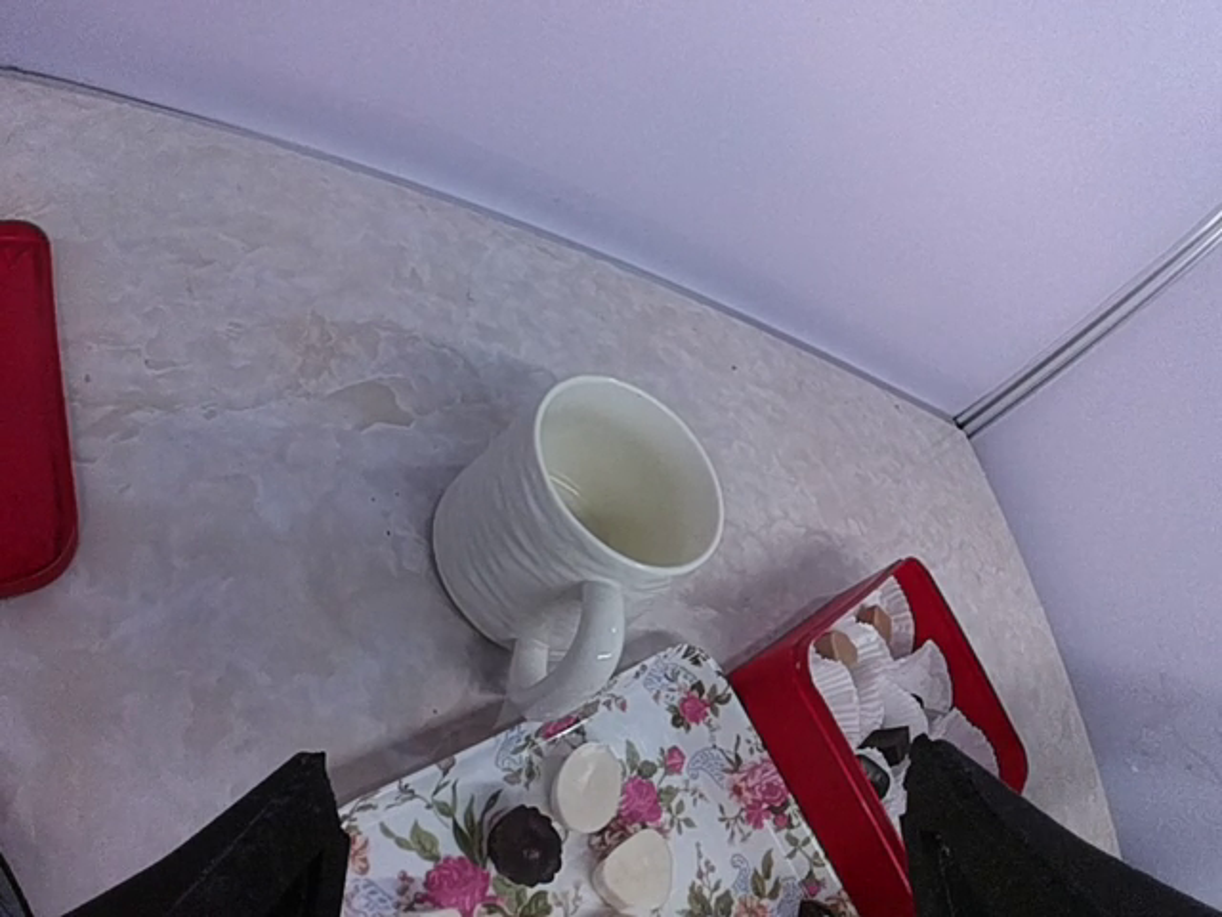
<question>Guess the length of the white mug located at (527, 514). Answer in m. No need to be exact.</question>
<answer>0.12 m</answer>
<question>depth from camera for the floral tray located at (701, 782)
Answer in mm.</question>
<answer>291 mm</answer>
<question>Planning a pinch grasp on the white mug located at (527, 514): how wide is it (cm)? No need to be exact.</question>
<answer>8 cm</answer>
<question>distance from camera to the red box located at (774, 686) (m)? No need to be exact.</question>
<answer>0.30 m</answer>
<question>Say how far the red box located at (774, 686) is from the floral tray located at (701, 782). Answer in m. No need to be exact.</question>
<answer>0.06 m</answer>
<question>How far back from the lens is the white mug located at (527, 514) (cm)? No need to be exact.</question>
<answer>23 cm</answer>
